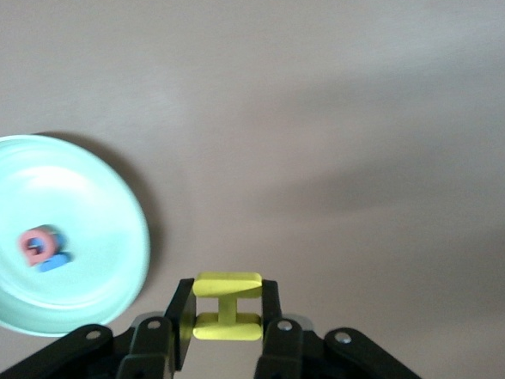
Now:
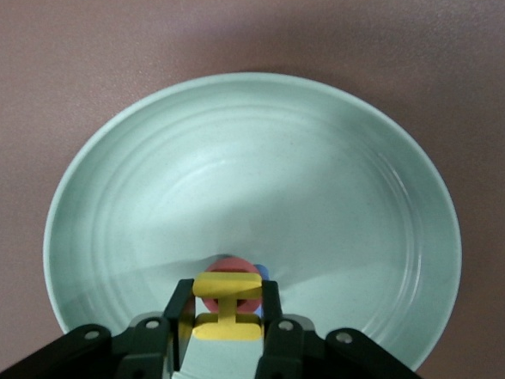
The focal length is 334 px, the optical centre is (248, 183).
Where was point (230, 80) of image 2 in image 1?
[25, 138]
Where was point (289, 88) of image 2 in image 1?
[55, 144]
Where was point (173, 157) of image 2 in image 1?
[11, 171]
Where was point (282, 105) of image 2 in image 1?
[60, 150]
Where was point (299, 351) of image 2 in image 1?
on the gripper
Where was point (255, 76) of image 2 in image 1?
[36, 137]
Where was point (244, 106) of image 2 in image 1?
[43, 149]
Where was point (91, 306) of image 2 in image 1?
out of view
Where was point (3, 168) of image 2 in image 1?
out of view
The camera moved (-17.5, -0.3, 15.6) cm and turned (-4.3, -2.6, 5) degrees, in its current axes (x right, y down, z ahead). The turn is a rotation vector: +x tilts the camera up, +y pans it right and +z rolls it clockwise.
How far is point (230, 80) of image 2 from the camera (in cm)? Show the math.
Same point in image 1: (25, 138)
Lens distortion: small
Without the rotation = (25, 138) rotated by (4.3, 2.6, -5) degrees = (40, 133)
Parallax in x = 40 - 230 = -190 px
Pixels from centre = 40 - 248 = -208 px
Depth = (focal length · move right - pixels from centre · move ahead) / parallax = (334 · (-17.5) - (-208) · 15.6) / (-190) = (-5845 - (-3244.8)) / (-190) = -2600.2 / (-190) = 13.7 cm
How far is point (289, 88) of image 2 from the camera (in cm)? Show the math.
Same point in image 1: (55, 144)
Lens distortion: small
Without the rotation = (55, 144) rotated by (4.3, 2.6, -5) degrees = (69, 136)
Parallax in x = 69 - 289 = -220 px
Pixels from centre = 69 - 248 = -179 px
Depth = (focal length · move right - pixels from centre · move ahead) / parallax = (334 · (-17.5) - (-179) · 15.6) / (-220) = (-5845 - (-2792.4)) / (-220) = -3052.6 / (-220) = 13.9 cm
